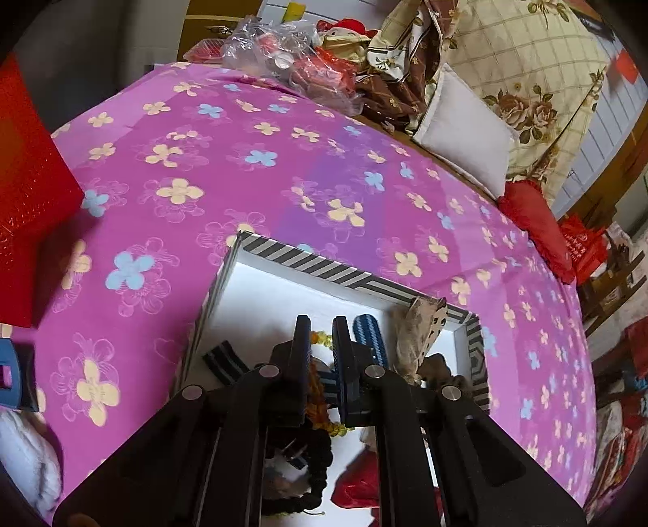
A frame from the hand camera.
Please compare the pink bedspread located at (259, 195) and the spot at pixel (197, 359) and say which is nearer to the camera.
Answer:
Of the pink bedspread located at (259, 195) and the spot at pixel (197, 359), the shallower in depth is the spot at pixel (197, 359).
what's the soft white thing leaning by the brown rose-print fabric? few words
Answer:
a white pillow
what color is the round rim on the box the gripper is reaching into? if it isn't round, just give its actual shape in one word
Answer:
Rectangular
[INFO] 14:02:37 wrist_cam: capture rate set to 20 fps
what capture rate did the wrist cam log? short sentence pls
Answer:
The wrist cam capture rate was set to 20 fps.
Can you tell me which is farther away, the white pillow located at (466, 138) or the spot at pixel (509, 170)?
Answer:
From the camera's viewpoint, the farther of the white pillow located at (466, 138) and the spot at pixel (509, 170) is the spot at pixel (509, 170).
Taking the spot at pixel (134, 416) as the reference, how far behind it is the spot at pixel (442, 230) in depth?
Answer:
The additional distance from the camera to the spot at pixel (442, 230), beyond the spot at pixel (134, 416), is 0.234 metres.
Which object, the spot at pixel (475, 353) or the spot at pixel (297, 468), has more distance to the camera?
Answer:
Between the spot at pixel (297, 468) and the spot at pixel (475, 353), the one that lies farther from the camera is the spot at pixel (475, 353).
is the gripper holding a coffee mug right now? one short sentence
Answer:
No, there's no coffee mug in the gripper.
